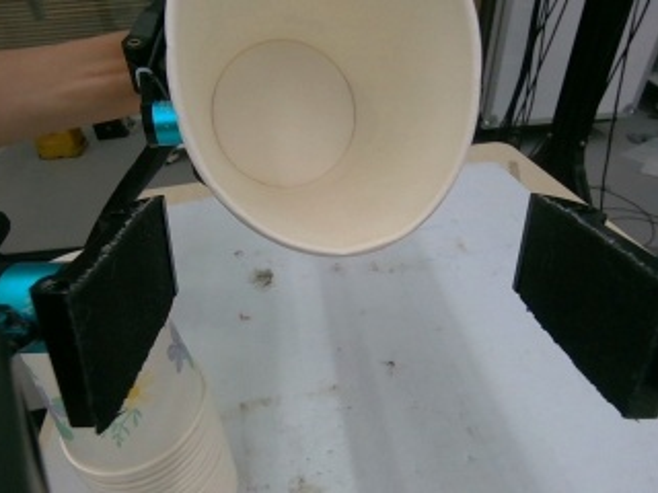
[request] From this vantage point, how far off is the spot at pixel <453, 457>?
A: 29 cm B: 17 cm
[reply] A
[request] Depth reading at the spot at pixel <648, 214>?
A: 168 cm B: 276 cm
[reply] A
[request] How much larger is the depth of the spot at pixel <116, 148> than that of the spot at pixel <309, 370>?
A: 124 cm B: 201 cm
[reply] B
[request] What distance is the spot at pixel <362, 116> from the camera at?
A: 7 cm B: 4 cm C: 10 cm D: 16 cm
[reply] D
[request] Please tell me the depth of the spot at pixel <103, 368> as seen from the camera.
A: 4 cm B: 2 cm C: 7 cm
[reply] C
